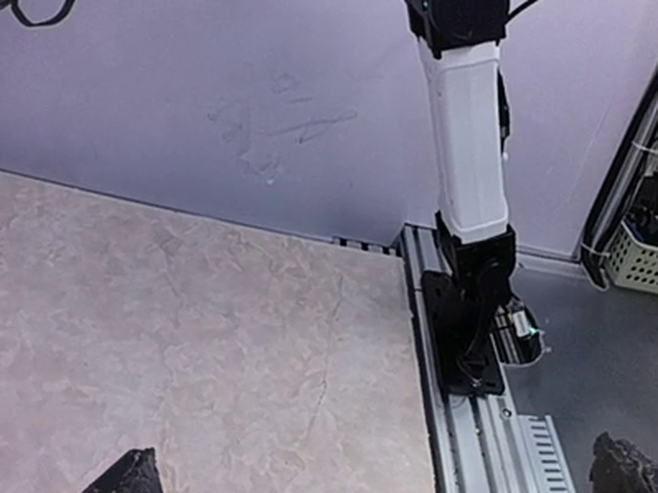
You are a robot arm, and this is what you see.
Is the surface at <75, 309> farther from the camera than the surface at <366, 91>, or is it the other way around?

surface at <366, 91>

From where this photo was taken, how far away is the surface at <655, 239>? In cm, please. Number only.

82

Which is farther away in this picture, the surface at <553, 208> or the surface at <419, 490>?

surface at <553, 208>

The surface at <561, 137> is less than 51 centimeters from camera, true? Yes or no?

No

